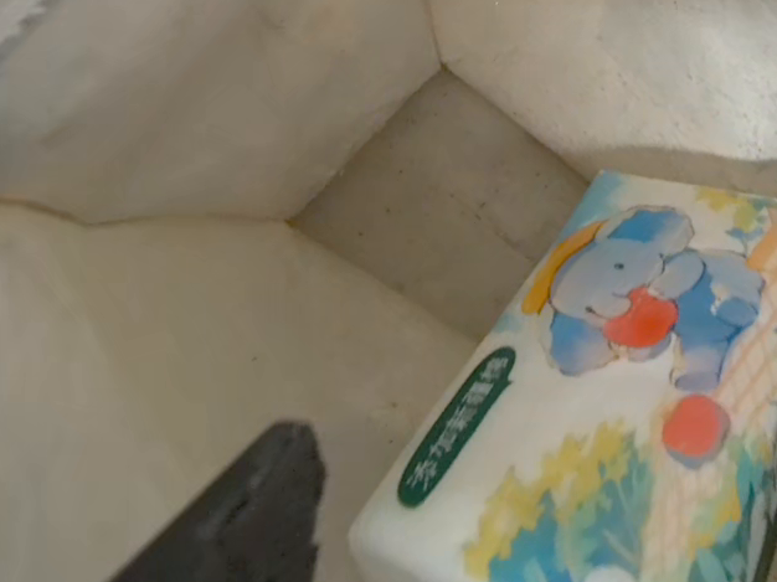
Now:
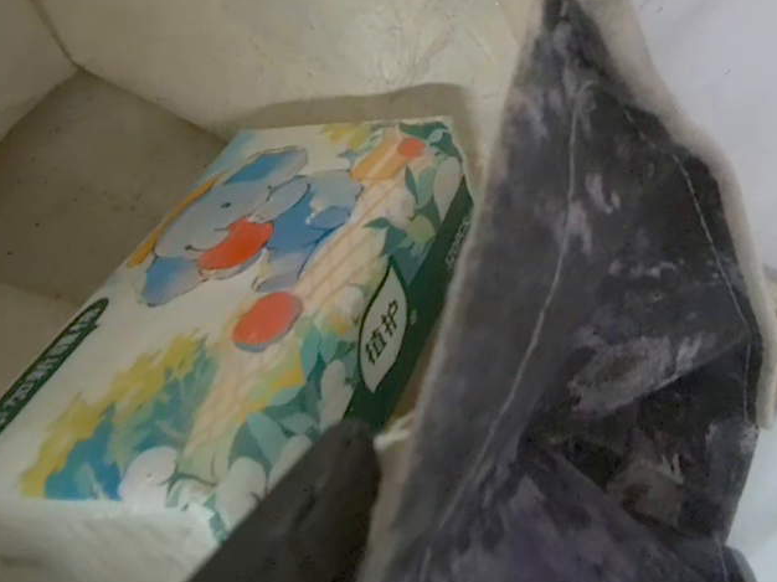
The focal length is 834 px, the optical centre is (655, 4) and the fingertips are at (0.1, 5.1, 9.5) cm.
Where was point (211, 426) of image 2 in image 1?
[662, 555]
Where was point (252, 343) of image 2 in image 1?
[685, 454]
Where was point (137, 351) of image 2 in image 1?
[562, 430]
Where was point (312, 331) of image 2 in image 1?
[743, 455]
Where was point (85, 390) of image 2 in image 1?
[517, 464]
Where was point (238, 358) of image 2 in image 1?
[674, 471]
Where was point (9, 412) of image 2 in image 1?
[437, 463]
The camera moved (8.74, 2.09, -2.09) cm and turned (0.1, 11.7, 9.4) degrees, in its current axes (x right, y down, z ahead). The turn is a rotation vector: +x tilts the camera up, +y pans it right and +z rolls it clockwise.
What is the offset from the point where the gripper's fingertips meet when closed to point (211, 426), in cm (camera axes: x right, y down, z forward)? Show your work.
In image 1: (662, 555)
Lens distortion: small
With the camera's turn undone = (662, 555) rotated by (-0.1, -11.7, -9.4) degrees = (582, 567)
Parallax in x = 582 − 211 = 371 px
Pixels from centre = 582 − 655 = -73 px
Depth = (focal length × move right − pixels from centre × move ahead) ÷ parallax = (834 × 8.74 − (-73) × (-2.09)) ÷ 371 = (7289.16 − 152.57) ÷ 371 = 7136.59 ÷ 371 = 19.2 cm
Right of the camera ≈ -10.2 cm
Down from the camera ≈ 9.1 cm
Offset = (right, down, depth) − fingertips = (-10.2, 9.1, 19.2) − (0.1, 5.1, 9.5) = (-10.3, 4.0, 9.7) cm
Between the fingers? no
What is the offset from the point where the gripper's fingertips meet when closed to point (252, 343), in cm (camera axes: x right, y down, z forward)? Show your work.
In image 1: (685, 454)
Lens distortion: small
With the camera's turn undone = (685, 454) rotated by (-0.1, -11.7, -9.4) degrees = (588, 461)
Parallax in x = 588 − 252 = 336 px
Pixels from centre = 588 − 655 = -67 px
Depth = (focal length × move right − pixels from centre × move ahead) ÷ parallax = (834 × 8.74 − (-67) × (-2.09)) ÷ 336 = (7289.16 − 140.03) ÷ 336 = 7149.13 ÷ 336 = 21.3 cm
Right of the camera ≈ -10.3 cm
Down from the camera ≈ 8.1 cm
Offset = (right, down, depth) − fingertips = (-10.3, 8.1, 21.3) − (0.1, 5.1, 9.5) = (-10.4, 3.0, 11.8) cm
Between the fingers? no
